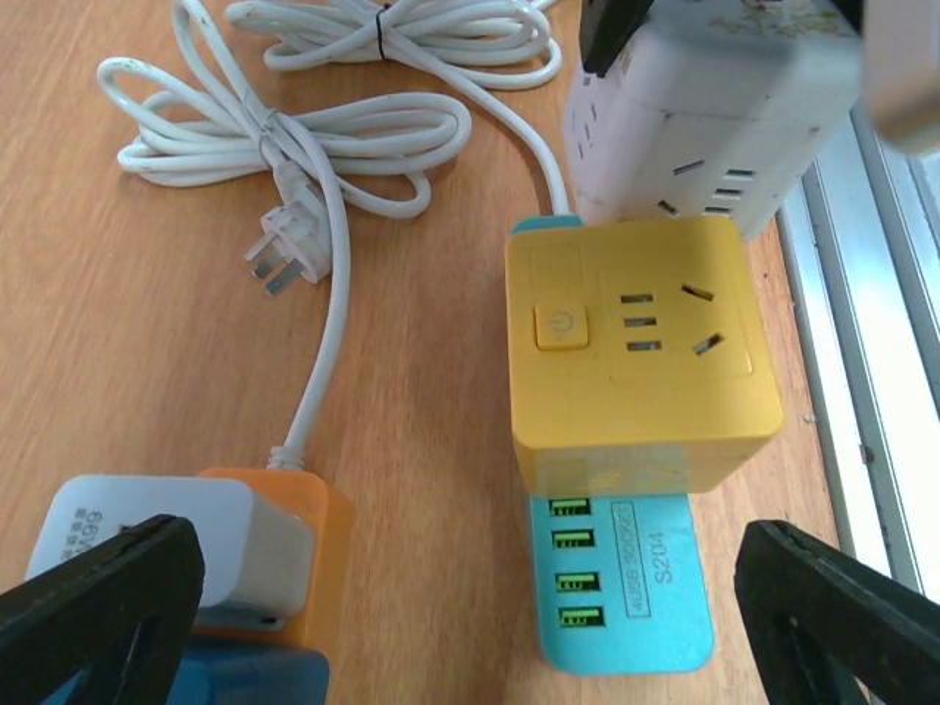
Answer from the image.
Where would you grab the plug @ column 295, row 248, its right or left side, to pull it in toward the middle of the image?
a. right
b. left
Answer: a.
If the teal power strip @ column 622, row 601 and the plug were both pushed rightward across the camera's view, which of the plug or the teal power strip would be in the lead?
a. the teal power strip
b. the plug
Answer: a.
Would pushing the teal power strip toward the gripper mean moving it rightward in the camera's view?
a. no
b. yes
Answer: a.
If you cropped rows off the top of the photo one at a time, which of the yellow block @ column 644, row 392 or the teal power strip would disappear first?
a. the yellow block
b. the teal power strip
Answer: a.
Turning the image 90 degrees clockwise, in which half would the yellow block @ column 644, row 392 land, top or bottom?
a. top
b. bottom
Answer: b.
